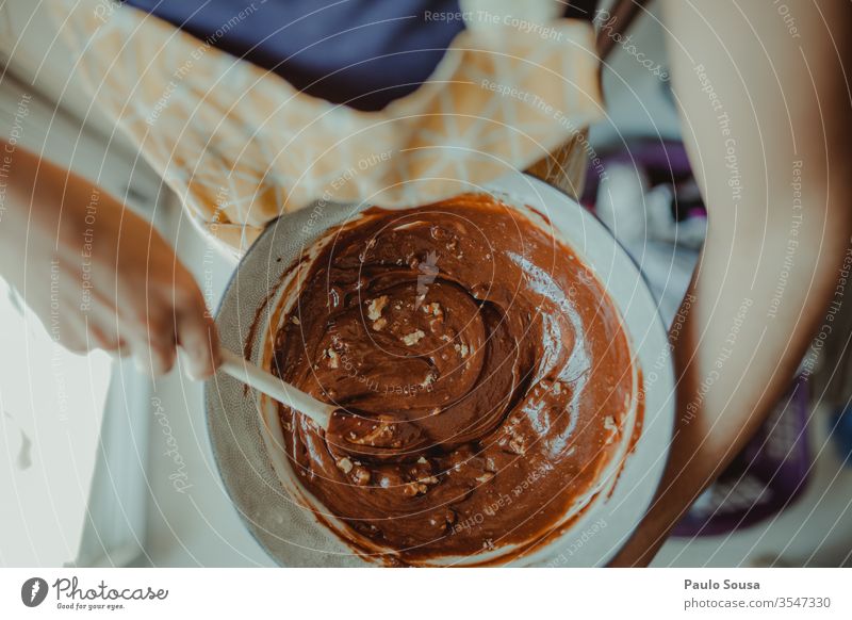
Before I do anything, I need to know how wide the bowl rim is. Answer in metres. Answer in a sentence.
From the image, the width of the bowl rim is estimated at 0.260 metres.
